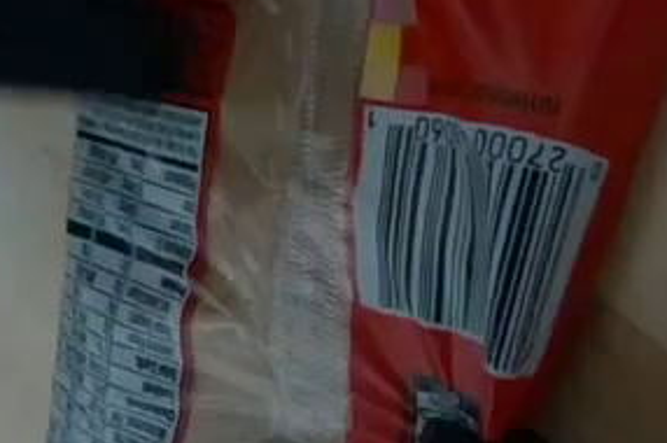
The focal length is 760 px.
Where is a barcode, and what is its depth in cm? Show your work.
Pixel: (476, 194)
Edges: (426, 324), (491, 127)
Apparent size = √((491 − 426)² + (324 − 127)²) = 207 px
Real size ≈ 2.6 cm
Depth = focal length × real size / apparent size = 760 × 2.6 / 207 = 9.5 cm
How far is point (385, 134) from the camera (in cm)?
9.6
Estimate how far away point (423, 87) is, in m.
0.092
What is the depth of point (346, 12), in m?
0.096
